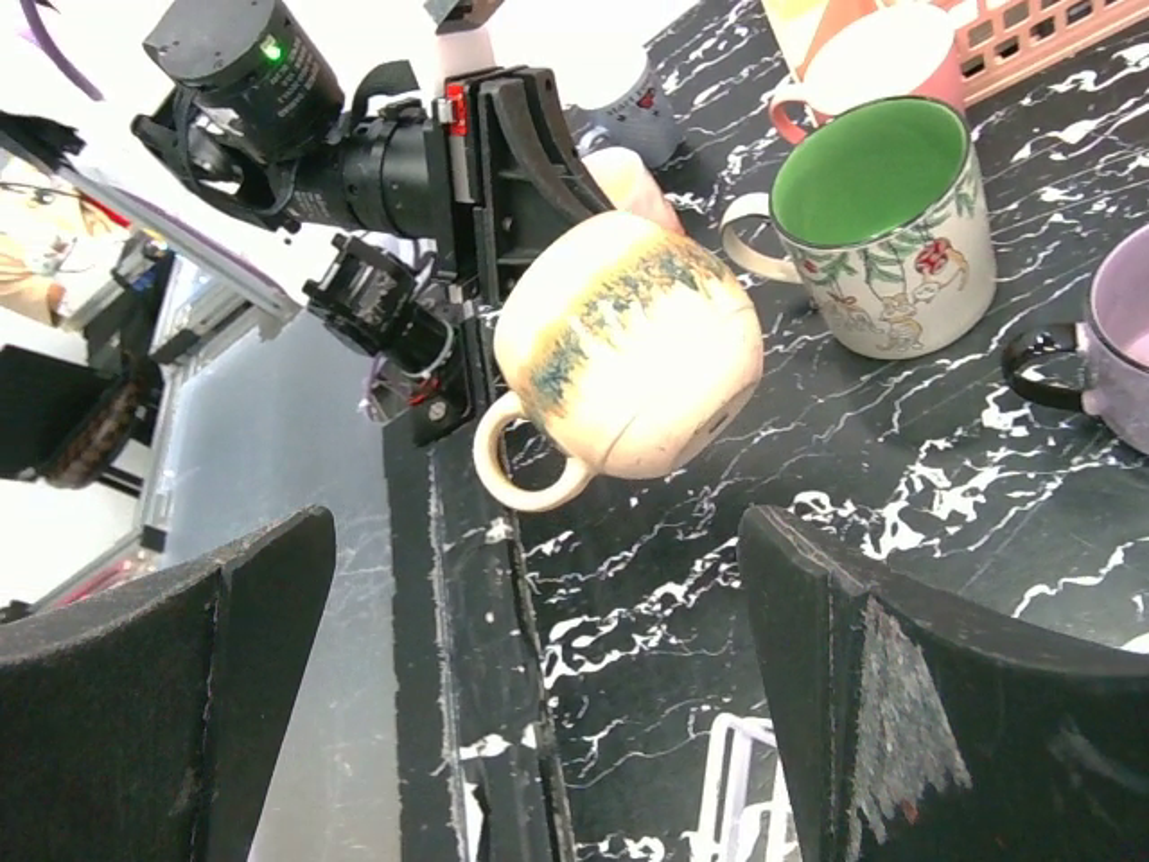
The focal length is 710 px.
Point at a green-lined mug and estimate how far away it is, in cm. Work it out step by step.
Location: (875, 207)
Edges: (806, 140), (969, 330)
Size in the image = sqrt((969 - 806)^2 + (330 - 140)^2) = 250 px
True size ≈ 14.4 cm
Depth = focal length * true size / size in the image = 710 * 14.4 / 250 = 40.9 cm
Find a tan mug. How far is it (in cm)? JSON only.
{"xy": [629, 333], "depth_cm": 24.9}
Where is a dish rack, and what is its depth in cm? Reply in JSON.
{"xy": [1011, 40], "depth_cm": 46.0}
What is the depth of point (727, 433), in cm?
47.3
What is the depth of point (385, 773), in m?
0.507
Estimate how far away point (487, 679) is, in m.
0.496
